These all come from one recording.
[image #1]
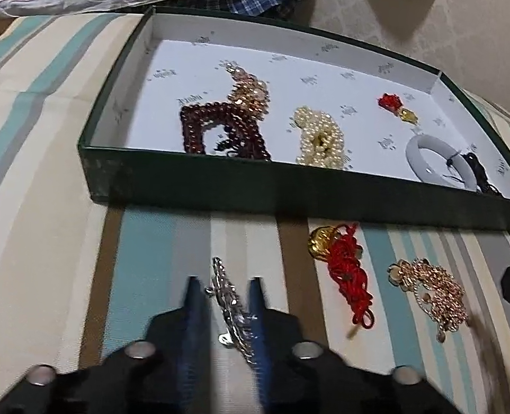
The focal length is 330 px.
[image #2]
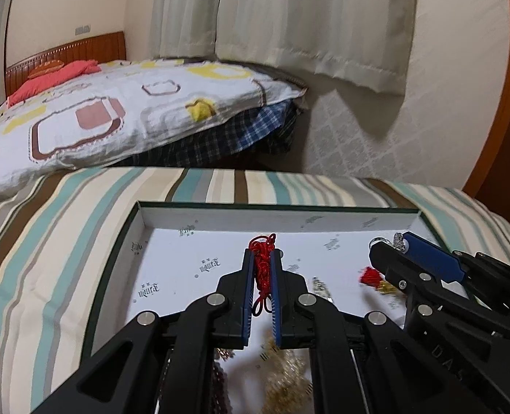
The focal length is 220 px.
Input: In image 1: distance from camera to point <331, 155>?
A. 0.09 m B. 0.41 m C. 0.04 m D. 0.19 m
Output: D.
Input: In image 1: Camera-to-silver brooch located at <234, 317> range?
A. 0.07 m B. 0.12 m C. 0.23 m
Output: B.
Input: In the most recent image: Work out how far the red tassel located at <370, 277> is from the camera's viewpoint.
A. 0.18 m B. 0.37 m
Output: A.
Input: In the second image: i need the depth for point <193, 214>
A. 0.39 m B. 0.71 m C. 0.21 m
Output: C.
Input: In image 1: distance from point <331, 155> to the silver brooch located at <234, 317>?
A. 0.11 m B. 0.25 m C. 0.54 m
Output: A.
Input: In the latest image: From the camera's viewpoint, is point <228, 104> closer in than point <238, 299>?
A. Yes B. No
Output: B.
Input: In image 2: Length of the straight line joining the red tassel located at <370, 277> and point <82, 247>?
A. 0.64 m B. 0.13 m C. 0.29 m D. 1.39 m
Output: C.
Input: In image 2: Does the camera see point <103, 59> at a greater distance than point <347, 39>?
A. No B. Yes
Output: B.
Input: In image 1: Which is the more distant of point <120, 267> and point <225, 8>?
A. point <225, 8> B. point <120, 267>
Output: A.
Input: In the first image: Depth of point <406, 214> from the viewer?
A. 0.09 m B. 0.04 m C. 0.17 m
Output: C.
